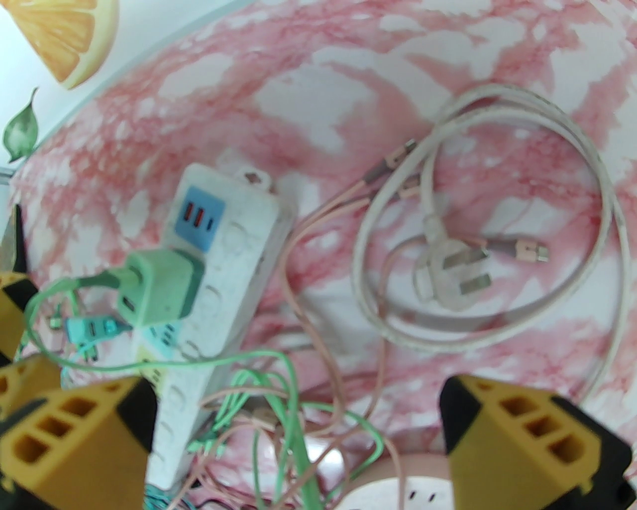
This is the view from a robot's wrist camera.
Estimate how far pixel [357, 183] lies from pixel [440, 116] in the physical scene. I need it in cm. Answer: 6.6
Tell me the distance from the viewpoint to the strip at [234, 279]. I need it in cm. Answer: 18.9
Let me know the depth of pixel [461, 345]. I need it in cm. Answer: 15.3
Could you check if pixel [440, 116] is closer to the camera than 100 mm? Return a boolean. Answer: false
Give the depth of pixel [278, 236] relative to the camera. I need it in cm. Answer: 19.5
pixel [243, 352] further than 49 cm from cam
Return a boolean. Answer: false
